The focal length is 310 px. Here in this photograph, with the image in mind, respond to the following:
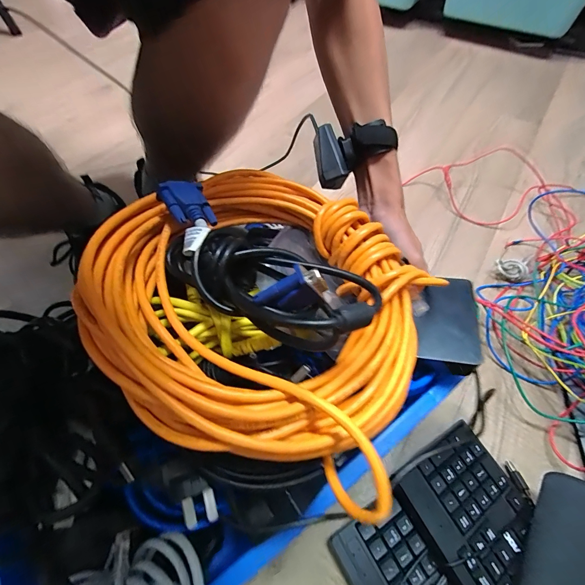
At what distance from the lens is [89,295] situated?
18.9 centimetres

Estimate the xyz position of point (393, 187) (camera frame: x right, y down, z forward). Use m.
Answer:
(0.113, -0.117, 0.346)

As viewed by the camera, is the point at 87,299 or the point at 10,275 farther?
the point at 10,275

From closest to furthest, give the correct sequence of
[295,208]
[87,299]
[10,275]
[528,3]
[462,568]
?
[87,299] → [295,208] → [462,568] → [10,275] → [528,3]

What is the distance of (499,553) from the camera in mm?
316

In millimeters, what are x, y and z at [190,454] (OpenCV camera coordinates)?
(-68, 108, 208)

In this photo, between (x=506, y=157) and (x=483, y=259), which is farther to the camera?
(x=506, y=157)

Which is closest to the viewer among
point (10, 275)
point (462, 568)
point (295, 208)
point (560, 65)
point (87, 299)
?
point (87, 299)

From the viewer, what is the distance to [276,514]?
8.38 inches

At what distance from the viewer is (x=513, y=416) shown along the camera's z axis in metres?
0.421

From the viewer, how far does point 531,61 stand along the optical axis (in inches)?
37.27

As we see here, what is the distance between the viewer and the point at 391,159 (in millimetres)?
346

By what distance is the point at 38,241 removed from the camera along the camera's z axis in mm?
551

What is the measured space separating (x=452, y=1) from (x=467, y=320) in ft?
3.939

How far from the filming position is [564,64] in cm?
91.3

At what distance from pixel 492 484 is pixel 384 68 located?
0.481 metres

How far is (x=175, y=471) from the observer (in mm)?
202

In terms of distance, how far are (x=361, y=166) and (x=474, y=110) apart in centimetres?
72.9

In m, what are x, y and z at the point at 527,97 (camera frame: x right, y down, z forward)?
(0.643, -0.533, 0.850)

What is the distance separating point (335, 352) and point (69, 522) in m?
0.215

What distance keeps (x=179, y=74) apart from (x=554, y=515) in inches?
21.88

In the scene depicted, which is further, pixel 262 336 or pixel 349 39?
pixel 349 39

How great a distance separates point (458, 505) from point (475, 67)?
1185mm
